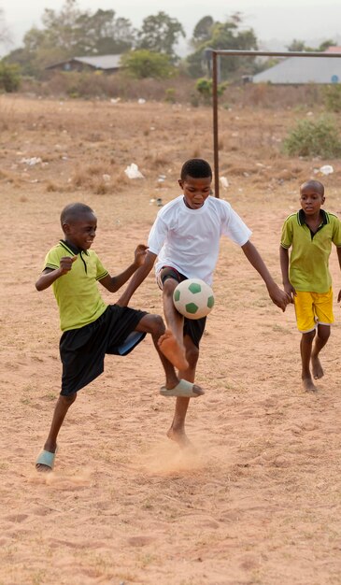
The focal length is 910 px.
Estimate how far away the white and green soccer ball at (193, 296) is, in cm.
471.1
